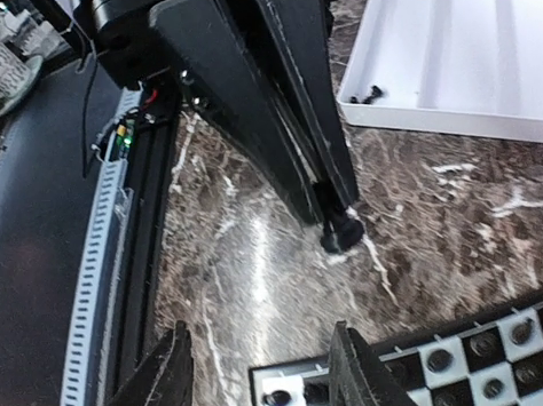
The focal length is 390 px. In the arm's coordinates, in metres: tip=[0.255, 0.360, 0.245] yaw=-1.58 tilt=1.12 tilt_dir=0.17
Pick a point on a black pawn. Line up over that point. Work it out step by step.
Black pawn: at (276, 399)
Going straight down, the gripper lands at: (364, 378)
Offset right in the picture: about -0.069 m
Offset up in the picture: about -0.014 m
Picture right, in the arm's axes = (cos(yaw), sin(yaw)) = (cos(-1.58), sin(-1.58)) = (-0.009, -1.000)
Picture up, in the arm's axes = (-sin(yaw), cos(yaw)) = (1.000, -0.009)
Move = offset right * picture right + offset up * picture up = -0.069 * (-0.009, -1.000) + (-0.014) * (1.000, -0.009) = (-0.013, 0.069) m
New position = tip + move = (0.255, 0.360) + (-0.013, 0.069) = (0.242, 0.429) m
Length of the move = sqrt((-0.013)^2 + 0.069^2) = 0.070 m
Already lined up (within 0.02 m)? 0.070 >= 0.02, so no
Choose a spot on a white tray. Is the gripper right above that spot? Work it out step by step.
White tray: at (472, 47)
Going straight down, the gripper lands at: (364, 378)
Offset right in the picture: about 0.181 m
Offset up in the picture: about 0.319 m
Picture right, in the arm's axes = (cos(yaw), sin(yaw)) = (cos(-1.58), sin(-1.58)) = (-0.009, -1.000)
Picture up, in the arm's axes = (-sin(yaw), cos(yaw)) = (1.000, -0.009)
Move = offset right * picture right + offset up * picture up = 0.181 * (-0.009, -1.000) + 0.319 * (1.000, -0.009) = (0.317, -0.184) m
New position = tip + move = (0.255, 0.360) + (0.317, -0.184) = (0.572, 0.176) m
Length of the move = sqrt(0.317^2 + (-0.184)^2) = 0.367 m
Lined up (within 0.02 m)? 0.367 >= 0.02, so no
